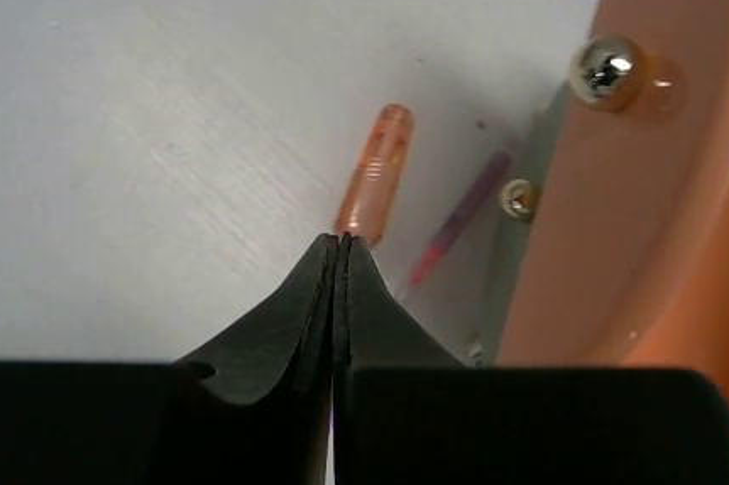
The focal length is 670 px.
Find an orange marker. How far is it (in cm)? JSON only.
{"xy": [376, 168], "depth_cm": 38.2}
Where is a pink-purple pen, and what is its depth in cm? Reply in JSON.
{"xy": [455, 222], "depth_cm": 39.9}
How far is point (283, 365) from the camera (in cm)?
7.9
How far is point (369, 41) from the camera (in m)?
0.405
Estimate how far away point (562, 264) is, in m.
0.201
